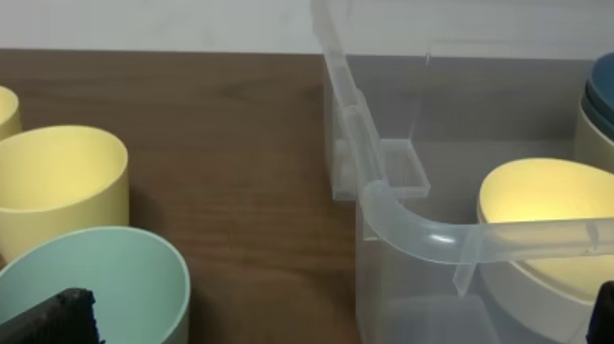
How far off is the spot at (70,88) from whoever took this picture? 513 mm.
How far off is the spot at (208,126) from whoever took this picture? 464 mm.
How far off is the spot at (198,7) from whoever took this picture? 568 mm.
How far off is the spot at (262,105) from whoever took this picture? 501 mm.
